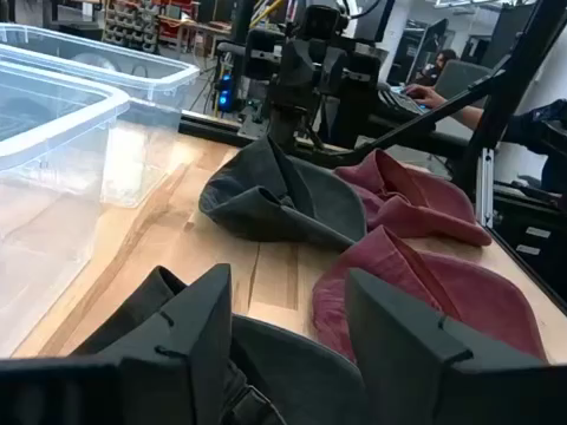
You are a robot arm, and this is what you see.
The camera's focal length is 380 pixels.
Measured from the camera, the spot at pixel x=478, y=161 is 739 mm away.
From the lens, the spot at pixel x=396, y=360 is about 78 mm away.
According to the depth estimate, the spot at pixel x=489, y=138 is 749 mm from the camera.
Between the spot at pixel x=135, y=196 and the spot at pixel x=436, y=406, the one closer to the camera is the spot at pixel x=436, y=406.
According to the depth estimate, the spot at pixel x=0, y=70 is 330 mm from the camera.
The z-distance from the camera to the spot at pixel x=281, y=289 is 318 mm.
